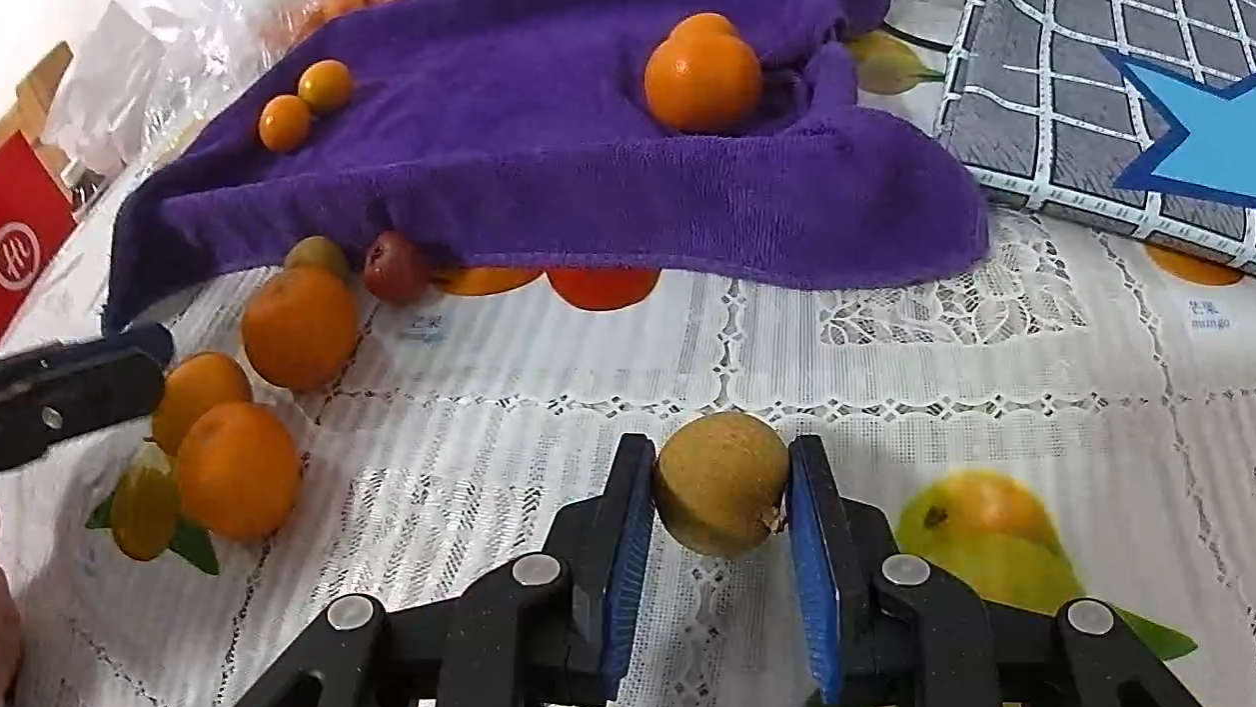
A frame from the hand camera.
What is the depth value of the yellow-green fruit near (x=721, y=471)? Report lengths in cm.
10.3 centimeters

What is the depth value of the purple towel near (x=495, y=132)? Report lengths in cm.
25.2 centimeters

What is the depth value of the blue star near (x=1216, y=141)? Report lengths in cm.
17.7 centimeters

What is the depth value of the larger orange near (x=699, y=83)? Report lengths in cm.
20.6 centimeters

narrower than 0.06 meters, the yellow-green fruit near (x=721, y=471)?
yes

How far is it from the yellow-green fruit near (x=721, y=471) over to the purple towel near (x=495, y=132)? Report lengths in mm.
206 millimeters

